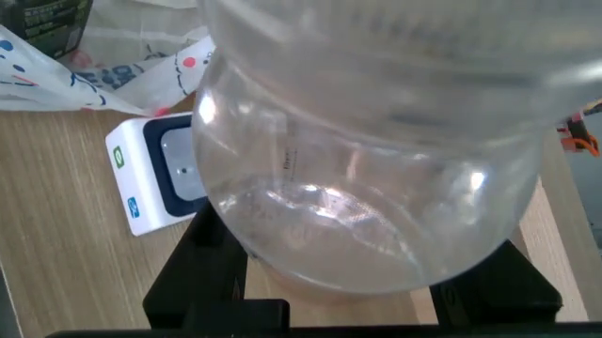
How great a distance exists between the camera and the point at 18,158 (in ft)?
0.76

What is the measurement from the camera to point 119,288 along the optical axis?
0.836 ft

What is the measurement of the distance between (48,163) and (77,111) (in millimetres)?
52

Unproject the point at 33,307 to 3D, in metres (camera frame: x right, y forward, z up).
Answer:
(-0.190, 0.217, -0.100)

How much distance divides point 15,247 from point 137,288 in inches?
3.61

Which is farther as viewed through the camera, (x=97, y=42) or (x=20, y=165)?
(x=97, y=42)

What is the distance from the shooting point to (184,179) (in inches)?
9.90

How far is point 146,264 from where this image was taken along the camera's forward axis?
0.894 feet

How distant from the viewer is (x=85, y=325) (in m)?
0.23

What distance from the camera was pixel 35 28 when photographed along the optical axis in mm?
204

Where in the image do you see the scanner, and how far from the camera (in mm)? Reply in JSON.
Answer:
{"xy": [154, 183], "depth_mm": 242}

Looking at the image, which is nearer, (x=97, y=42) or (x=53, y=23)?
(x=53, y=23)

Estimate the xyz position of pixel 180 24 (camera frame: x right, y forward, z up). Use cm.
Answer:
(-13.7, 35.0, 16.6)

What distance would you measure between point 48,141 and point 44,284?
0.11 meters

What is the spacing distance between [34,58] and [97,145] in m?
0.10

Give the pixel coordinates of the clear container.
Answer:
[377,161]

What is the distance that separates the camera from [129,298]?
257 mm

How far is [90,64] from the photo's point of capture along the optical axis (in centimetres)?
27.9
